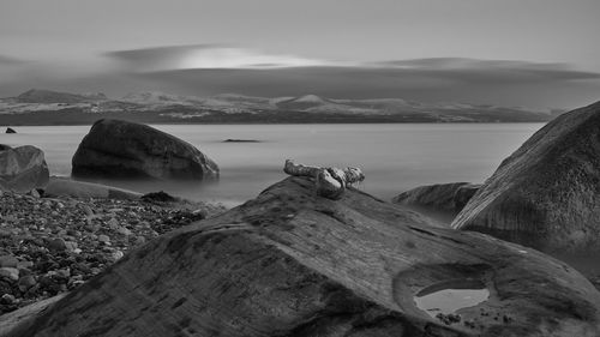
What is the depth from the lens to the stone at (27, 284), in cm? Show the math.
Edge pixels: (18, 287), (36, 278)
True span across the view: about 21.9 cm
Span in the image = sqrt((36 - 18)^2 + (287 - 278)^2) = 20 px
Focal length: about 620 px
Distance = focal length * true span / span in the image = 620 * 21.9 / 20 = 678.9 cm
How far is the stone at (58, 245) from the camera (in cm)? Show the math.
Edge pixels: (46, 244), (66, 245)
True span across the view: about 27.1 cm
Span in the image = sqrt((66 - 46)^2 + (245 - 244)^2) = 20 px
Distance = focal length * true span / span in the image = 620 * 27.1 / 20 = 840.1 cm
